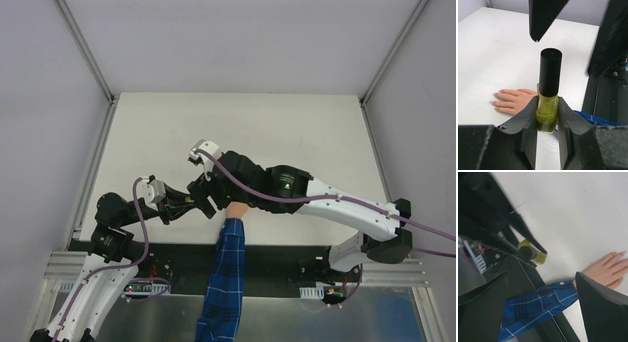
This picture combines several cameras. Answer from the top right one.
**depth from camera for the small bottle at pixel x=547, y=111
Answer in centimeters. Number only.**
11.6

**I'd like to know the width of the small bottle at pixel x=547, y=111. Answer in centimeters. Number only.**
1.7

